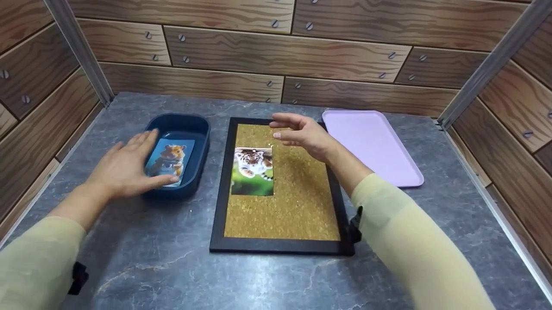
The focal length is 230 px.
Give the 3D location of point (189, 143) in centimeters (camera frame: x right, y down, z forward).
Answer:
(-21.9, -1.8, 65.8)

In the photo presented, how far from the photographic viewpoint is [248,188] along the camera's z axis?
0.570 meters

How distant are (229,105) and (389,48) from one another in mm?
513

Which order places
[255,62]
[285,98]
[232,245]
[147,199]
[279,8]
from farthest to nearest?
[285,98] > [255,62] > [279,8] > [147,199] > [232,245]

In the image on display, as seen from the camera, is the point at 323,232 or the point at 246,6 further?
the point at 246,6

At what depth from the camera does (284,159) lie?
64.0cm

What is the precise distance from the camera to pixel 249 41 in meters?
0.668

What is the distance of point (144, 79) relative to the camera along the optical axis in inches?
29.98

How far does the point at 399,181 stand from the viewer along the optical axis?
623 mm

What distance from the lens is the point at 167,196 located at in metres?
0.551

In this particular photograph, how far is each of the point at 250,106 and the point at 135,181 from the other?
462 millimetres

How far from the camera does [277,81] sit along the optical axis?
2.497 ft

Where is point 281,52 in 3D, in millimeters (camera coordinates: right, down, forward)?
(41, -285, 685)

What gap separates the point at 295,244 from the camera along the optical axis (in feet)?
1.630

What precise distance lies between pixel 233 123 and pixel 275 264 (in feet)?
1.342

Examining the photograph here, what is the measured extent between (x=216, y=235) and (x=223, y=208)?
0.061 meters

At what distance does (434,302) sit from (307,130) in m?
0.330

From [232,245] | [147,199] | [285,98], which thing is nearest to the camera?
[232,245]

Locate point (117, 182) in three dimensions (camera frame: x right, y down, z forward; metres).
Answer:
(-0.262, 0.056, 0.410)

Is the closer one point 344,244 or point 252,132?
point 344,244

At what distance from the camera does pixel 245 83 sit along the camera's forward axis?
775mm

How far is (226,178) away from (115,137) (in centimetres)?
35.8

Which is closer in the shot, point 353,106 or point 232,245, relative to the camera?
point 232,245
